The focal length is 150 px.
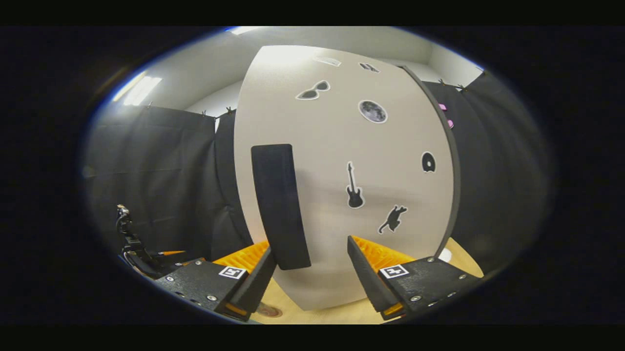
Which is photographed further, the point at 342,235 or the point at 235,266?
the point at 342,235

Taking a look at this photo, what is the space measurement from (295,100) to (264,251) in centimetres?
17.7

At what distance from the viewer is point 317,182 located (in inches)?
5.81

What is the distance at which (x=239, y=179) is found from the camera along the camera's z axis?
0.14 metres

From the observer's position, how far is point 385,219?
0.511ft

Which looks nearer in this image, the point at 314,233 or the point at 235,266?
the point at 235,266

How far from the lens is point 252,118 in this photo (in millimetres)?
135

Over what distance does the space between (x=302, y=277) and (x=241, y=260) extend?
4.27 inches

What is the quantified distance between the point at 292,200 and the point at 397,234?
0.481ft

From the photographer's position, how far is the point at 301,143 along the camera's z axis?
0.14m

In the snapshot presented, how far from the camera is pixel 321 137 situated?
0.14 meters

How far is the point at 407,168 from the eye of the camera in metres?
0.15

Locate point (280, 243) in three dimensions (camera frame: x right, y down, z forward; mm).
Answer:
(-29, 57, 119)

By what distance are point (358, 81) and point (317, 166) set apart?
14.7 centimetres

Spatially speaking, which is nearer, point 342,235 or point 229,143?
point 342,235

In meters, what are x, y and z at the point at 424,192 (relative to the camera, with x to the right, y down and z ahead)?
(0.149, 0.008, 0.154)

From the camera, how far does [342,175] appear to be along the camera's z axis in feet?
0.49

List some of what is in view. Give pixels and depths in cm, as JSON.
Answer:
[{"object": "handle", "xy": [279, 204], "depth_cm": 11.5}]
